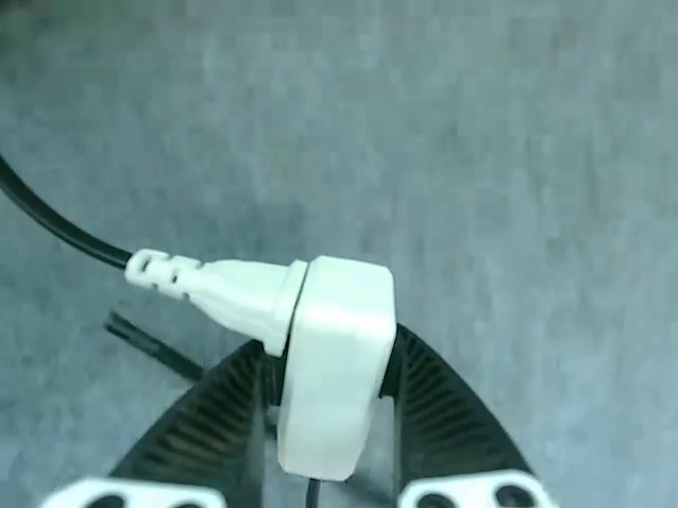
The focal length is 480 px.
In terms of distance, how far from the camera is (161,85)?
174mm

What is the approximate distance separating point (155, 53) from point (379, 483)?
6.80 inches

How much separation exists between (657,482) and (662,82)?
0.14 m

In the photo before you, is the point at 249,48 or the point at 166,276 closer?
the point at 166,276

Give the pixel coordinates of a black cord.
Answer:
(53, 228)

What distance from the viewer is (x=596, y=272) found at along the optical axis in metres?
0.16

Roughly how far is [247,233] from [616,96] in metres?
0.14

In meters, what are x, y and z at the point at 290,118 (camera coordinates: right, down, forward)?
(-0.023, -0.049, 0.171)

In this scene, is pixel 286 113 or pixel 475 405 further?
pixel 286 113

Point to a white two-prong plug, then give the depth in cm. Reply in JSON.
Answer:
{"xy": [334, 360], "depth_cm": 10.9}

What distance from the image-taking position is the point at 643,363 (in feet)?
0.53

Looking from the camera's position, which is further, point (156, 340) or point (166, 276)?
point (156, 340)

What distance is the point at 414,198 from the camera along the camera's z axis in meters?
0.17

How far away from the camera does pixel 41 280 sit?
17.9 centimetres

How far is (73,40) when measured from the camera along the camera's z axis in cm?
17.7

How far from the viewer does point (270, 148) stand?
172 mm

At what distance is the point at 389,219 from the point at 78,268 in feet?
0.38

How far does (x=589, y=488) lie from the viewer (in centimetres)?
16.3

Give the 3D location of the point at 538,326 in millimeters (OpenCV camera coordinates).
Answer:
(63, 25, 164)
